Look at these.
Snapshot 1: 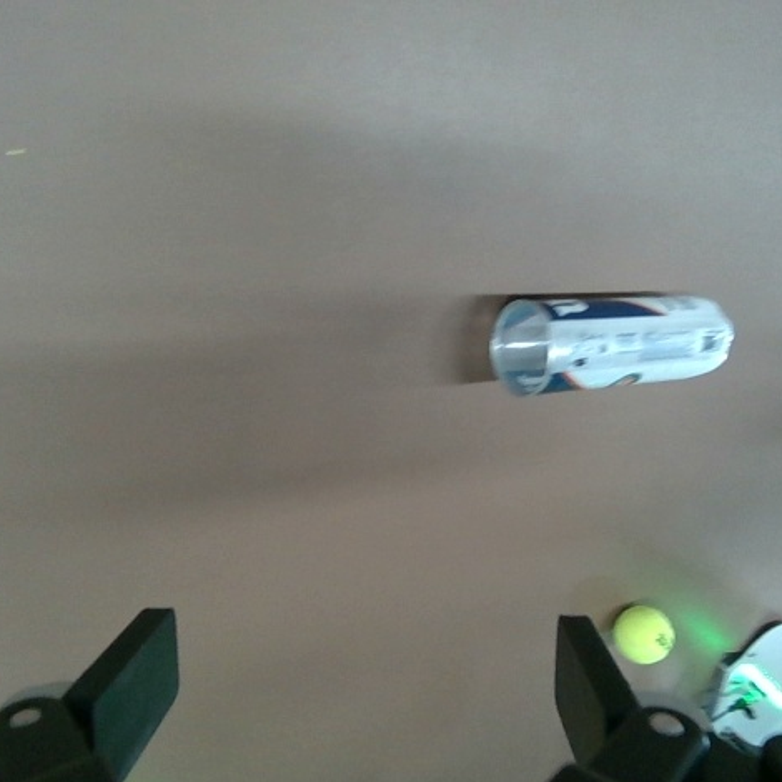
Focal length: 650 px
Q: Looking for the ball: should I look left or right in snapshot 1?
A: right
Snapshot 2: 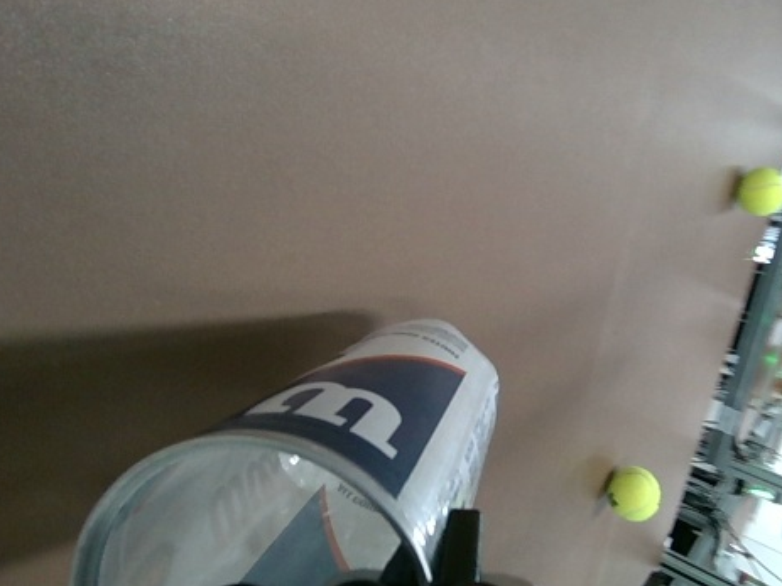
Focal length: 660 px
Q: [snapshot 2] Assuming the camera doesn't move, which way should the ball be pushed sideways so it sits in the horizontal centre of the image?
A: left
